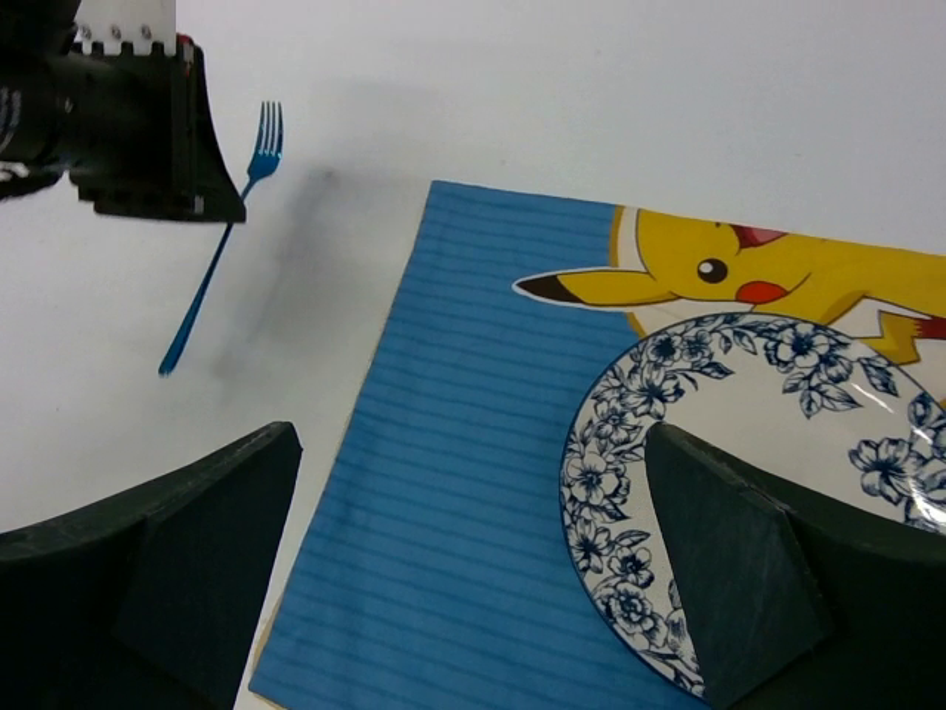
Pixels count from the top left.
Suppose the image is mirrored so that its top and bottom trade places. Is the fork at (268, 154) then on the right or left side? Left
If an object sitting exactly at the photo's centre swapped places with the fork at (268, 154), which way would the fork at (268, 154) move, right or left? Right
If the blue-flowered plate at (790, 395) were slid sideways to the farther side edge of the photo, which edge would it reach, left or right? Left
